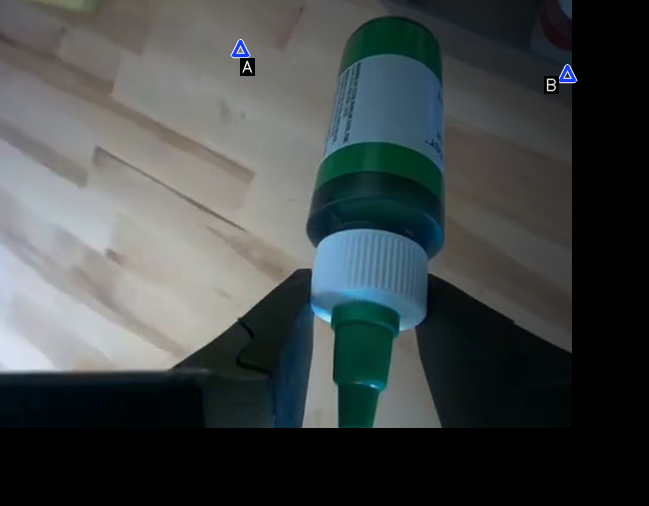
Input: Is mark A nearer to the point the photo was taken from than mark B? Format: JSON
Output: {"answer": false}
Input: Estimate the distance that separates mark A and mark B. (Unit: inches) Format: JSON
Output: {"answer_in": 8.6}
